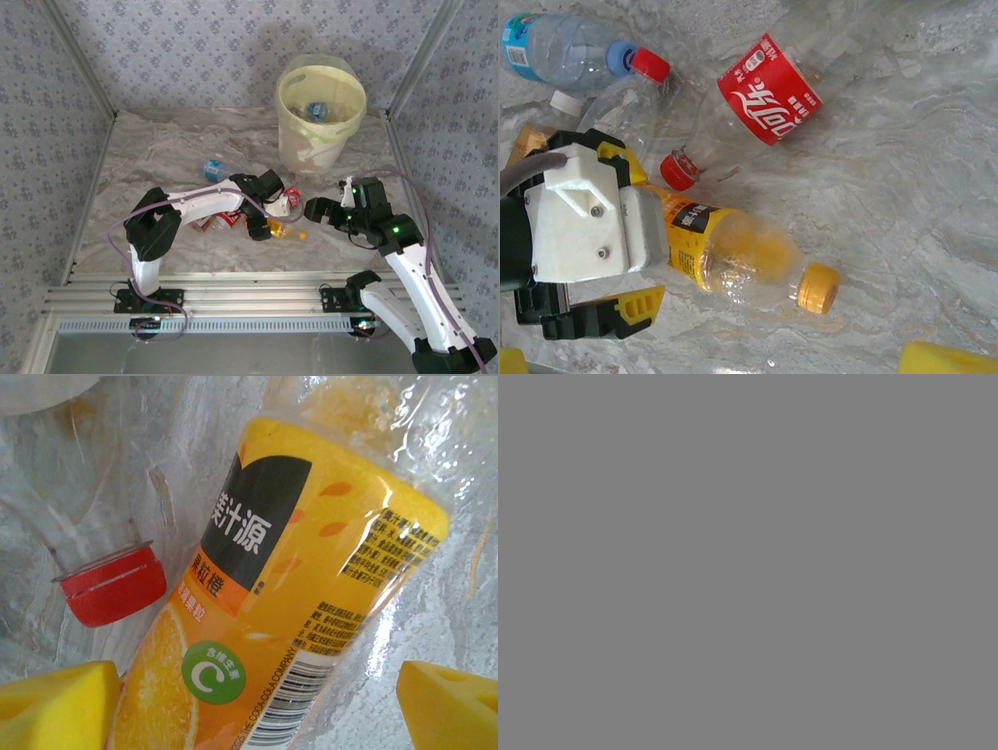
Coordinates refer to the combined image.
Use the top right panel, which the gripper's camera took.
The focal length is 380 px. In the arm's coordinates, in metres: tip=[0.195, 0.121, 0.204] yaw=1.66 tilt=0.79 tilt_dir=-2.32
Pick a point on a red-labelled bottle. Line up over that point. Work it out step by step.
Red-labelled bottle: at (771, 86)
Going straight down, the gripper lands at: (871, 299)
Offset right in the image ≈ -0.038 m
Offset up in the image ≈ 0.135 m
Image right, in the arm's axes = (cos(yaw), sin(yaw)) = (cos(1.66), sin(1.66)) = (-0.089, 0.996)
Image up, in the arm's axes = (-sin(yaw), cos(yaw)) = (-0.996, -0.089)
Move = offset right * image right + offset up * image up = -0.038 * (-0.089, 0.996) + 0.135 * (-0.996, -0.089) = (-0.131, -0.050) m
Target = tip + move = (0.195, 0.121) + (-0.131, -0.050) = (0.064, 0.071) m
Distance to move = sqrt((-0.131)^2 + (-0.050)^2) = 0.140 m
Lined up already (within 0.02 m)? 0.140 >= 0.02, so no
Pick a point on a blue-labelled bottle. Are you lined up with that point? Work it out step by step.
Blue-labelled bottle: at (555, 52)
Going straight down, the gripper lands at: (871, 299)
Offset right in the image ≈ -0.260 m
Offset up in the image ≈ 0.233 m
Image right, in the arm's axes = (cos(yaw), sin(yaw)) = (cos(1.66), sin(1.66)) = (-0.089, 0.996)
Image up, in the arm's axes = (-sin(yaw), cos(yaw)) = (-0.996, -0.089)
Move = offset right * image right + offset up * image up = -0.260 * (-0.089, 0.996) + 0.233 * (-0.996, -0.089) = (-0.209, -0.280) m
Target = tip + move = (0.195, 0.121) + (-0.209, -0.280) = (-0.014, -0.159) m
Distance to move = sqrt((-0.209)^2 + (-0.280)^2) = 0.349 m
Lined up (within 0.02 m)? 0.349 >= 0.02, so no
